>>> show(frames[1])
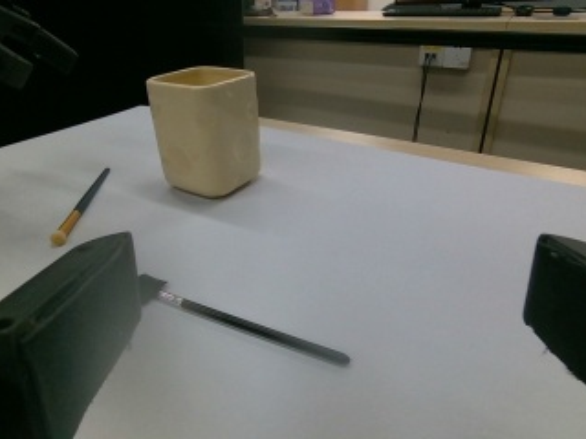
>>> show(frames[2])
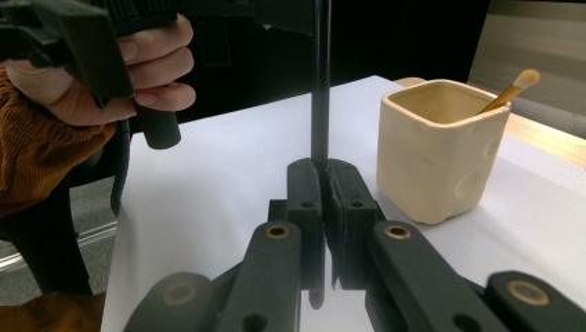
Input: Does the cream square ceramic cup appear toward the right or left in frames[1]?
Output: left
